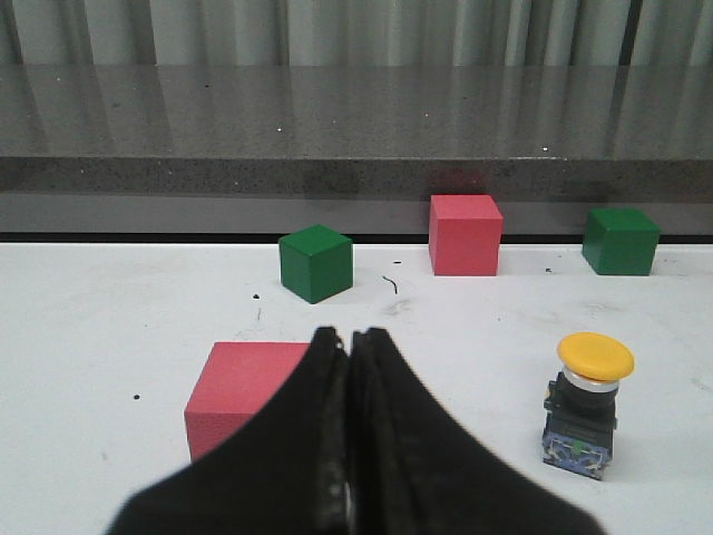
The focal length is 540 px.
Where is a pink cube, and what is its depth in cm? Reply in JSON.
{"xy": [466, 222], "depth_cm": 49.4}
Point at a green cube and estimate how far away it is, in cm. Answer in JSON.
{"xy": [315, 255], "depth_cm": 46.1}
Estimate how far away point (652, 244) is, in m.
0.502
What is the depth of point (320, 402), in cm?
8.6
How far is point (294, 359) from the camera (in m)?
0.313
